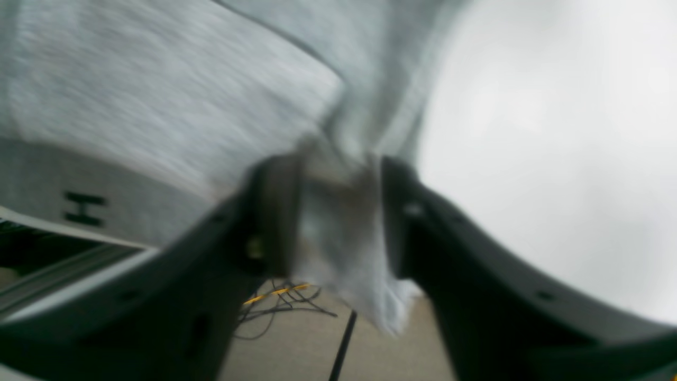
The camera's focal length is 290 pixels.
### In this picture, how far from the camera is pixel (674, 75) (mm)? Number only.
106

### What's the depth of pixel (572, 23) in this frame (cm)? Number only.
11.1

